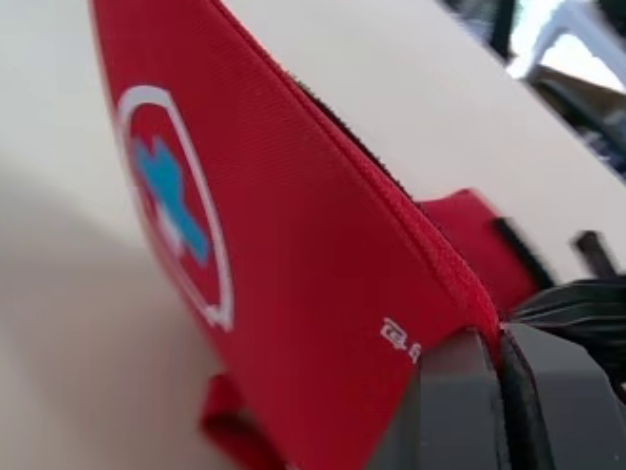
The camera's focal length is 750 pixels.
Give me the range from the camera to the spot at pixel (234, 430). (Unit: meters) 0.235
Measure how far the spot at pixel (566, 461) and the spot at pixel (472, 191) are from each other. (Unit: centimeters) 40.4
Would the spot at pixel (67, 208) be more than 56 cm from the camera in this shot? no
